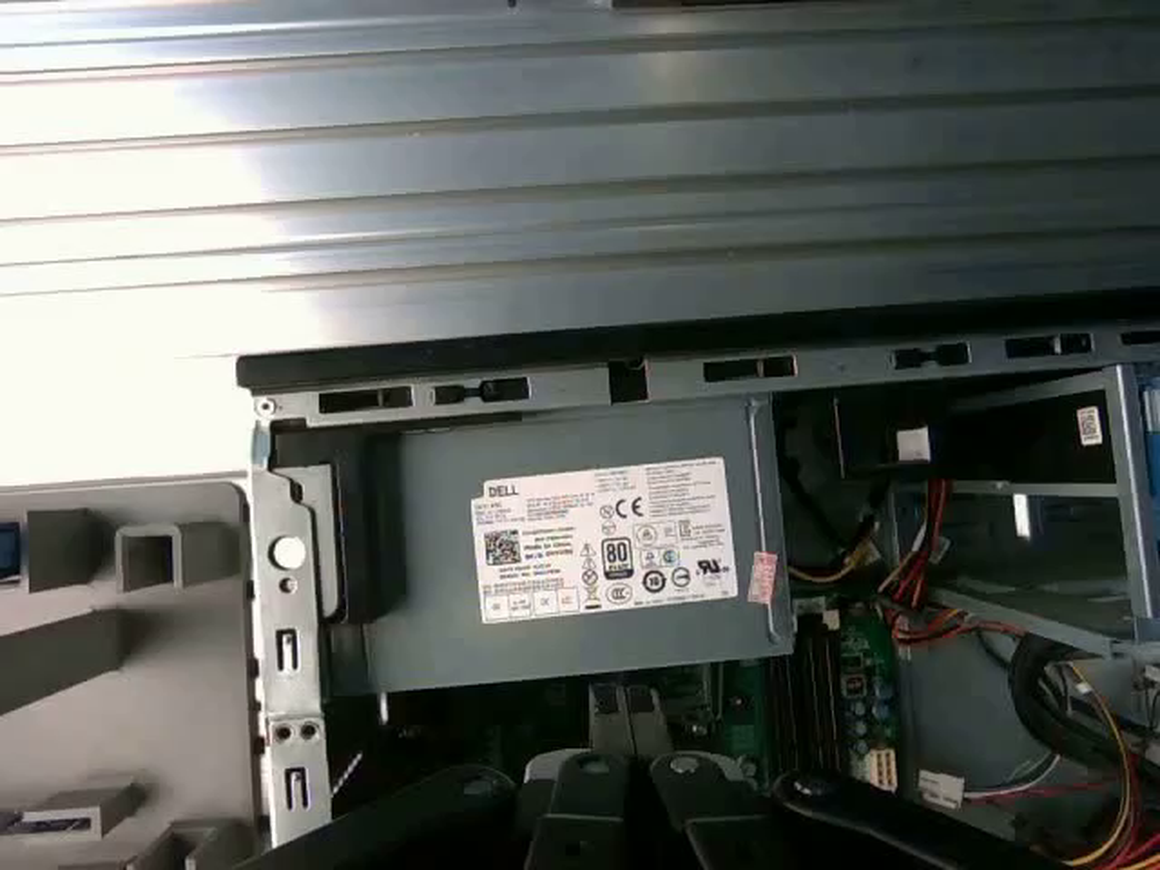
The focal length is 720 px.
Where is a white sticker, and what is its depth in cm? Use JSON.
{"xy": [635, 535], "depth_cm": 21.6}
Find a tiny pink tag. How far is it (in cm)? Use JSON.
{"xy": [763, 579], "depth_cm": 21.6}
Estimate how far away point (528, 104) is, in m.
0.385
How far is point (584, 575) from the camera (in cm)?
21.5
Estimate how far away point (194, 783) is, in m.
0.357
